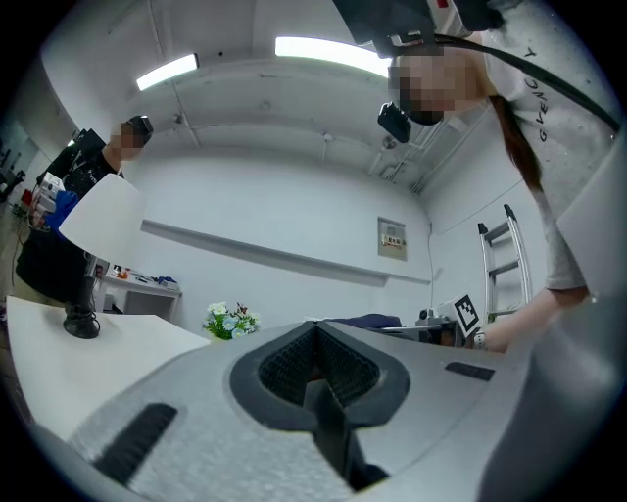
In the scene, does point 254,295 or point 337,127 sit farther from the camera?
point 337,127

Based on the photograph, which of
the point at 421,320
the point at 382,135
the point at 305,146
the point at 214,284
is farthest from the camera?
the point at 305,146

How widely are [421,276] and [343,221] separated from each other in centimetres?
132.9

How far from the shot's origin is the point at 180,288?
139.5 centimetres

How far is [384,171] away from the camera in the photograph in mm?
2132

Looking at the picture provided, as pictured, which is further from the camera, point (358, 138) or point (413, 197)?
point (413, 197)

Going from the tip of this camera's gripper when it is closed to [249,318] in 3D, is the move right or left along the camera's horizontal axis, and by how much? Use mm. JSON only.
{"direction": "left", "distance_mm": 210}

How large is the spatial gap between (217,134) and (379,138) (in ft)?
8.472

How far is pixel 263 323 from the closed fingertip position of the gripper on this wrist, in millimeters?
1610

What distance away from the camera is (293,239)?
1.665 meters

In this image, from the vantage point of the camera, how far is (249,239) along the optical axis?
1598 millimetres

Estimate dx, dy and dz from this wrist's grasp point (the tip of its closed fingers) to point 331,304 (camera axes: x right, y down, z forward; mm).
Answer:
(200, 562, 1492)

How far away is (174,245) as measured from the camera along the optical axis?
153.5 cm

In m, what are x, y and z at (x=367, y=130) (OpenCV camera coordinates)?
(0.788, -1.719, 1.720)

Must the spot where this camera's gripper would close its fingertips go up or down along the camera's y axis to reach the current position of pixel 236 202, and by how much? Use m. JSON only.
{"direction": "up", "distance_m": 0.666}

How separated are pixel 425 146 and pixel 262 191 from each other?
246.2 cm

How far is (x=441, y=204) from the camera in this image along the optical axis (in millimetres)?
1820

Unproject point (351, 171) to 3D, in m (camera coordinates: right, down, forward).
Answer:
(0.612, -1.272, 2.177)

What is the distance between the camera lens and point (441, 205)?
1.823m

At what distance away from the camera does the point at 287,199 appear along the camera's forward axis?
1.830 meters

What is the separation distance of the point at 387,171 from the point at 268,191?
1885 mm

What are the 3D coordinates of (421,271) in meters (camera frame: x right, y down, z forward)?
(1.511, 0.295, 1.780)

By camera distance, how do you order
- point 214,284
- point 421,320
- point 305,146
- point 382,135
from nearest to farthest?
1. point 421,320
2. point 214,284
3. point 382,135
4. point 305,146

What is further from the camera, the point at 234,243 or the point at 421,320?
the point at 234,243

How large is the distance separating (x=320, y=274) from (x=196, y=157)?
2.840 metres

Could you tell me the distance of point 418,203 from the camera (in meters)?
2.210

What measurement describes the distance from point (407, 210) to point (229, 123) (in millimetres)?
3085
